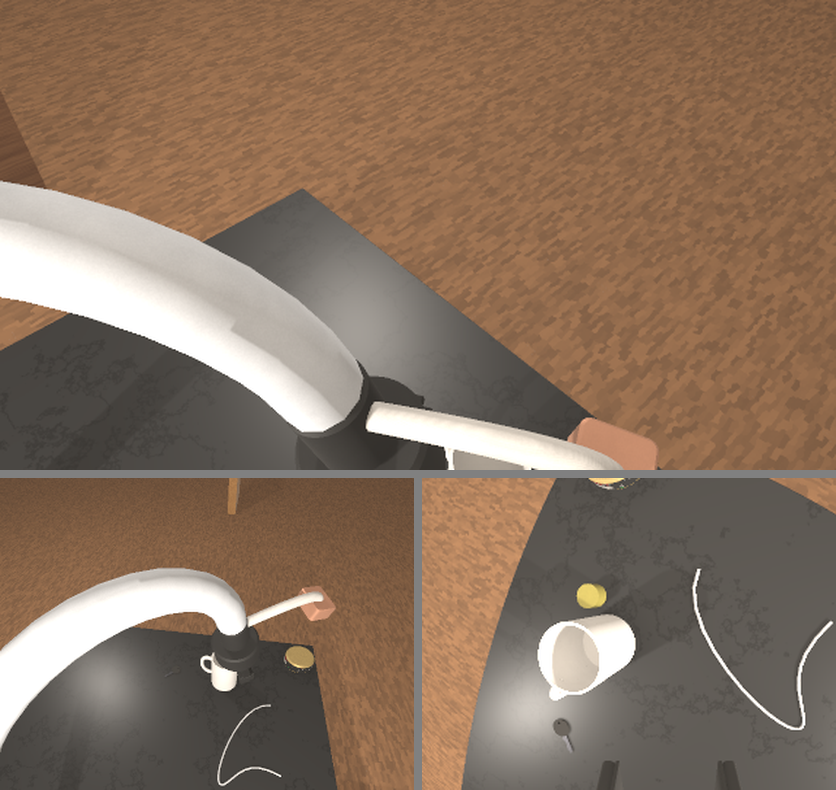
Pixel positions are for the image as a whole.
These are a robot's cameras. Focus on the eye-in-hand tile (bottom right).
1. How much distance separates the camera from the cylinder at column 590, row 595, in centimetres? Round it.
40 centimetres
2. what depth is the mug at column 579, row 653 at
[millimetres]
421 millimetres
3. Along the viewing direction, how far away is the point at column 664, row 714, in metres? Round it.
0.42 metres
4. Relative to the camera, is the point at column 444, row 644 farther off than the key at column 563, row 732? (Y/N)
Y
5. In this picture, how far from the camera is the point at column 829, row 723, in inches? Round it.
14 inches
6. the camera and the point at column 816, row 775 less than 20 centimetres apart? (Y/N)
N
